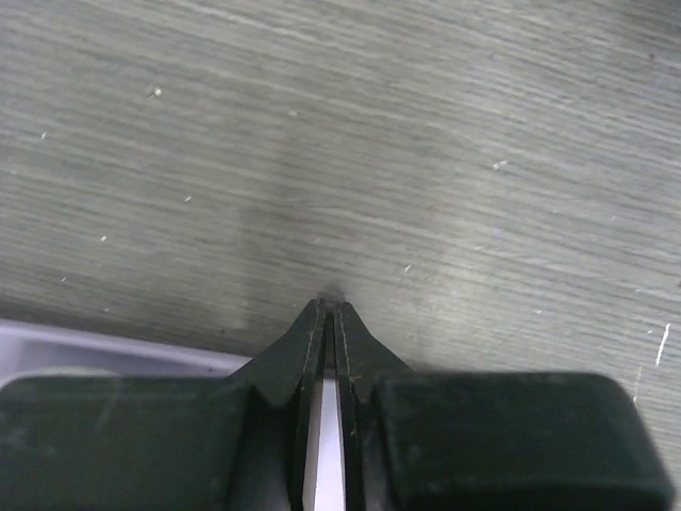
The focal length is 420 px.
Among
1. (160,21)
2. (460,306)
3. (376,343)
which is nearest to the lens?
(376,343)

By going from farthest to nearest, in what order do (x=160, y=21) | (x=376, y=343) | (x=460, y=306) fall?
1. (x=460, y=306)
2. (x=160, y=21)
3. (x=376, y=343)

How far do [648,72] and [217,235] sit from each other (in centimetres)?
15.7

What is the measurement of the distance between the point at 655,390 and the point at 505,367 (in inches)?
2.47

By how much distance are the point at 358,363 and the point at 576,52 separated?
128 millimetres

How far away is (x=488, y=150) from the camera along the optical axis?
0.143 metres

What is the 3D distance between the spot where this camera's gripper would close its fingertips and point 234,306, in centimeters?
3.4

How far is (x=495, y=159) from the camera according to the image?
14.3 centimetres

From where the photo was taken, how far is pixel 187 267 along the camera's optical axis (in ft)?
0.482

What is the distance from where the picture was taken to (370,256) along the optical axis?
0.488ft

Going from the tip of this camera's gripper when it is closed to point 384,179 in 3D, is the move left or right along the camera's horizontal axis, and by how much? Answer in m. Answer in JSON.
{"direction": "right", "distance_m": 0.019}

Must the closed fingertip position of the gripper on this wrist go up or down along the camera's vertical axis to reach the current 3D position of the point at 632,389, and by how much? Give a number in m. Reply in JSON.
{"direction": "down", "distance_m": 0.033}

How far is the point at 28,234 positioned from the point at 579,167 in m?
0.193

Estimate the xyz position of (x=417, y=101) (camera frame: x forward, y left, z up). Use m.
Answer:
(0.139, -0.028, 0.053)

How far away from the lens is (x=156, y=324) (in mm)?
151

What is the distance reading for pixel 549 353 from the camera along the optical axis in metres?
0.159

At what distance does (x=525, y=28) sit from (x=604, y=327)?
0.112 metres

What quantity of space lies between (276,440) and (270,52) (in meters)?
0.123

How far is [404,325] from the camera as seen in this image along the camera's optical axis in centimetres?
15.4

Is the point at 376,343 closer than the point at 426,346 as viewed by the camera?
Yes

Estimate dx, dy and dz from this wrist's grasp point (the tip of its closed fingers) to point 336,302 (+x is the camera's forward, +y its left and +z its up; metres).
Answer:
(0.002, -0.003, 0.002)

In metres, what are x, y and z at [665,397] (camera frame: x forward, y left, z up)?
(0.165, -0.132, -0.055)

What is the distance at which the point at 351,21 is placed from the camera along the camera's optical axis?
0.133 m

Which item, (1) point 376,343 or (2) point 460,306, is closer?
(1) point 376,343

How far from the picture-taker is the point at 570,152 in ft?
0.473

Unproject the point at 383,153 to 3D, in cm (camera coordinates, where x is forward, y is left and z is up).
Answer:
(14.2, -1.7, 3.6)
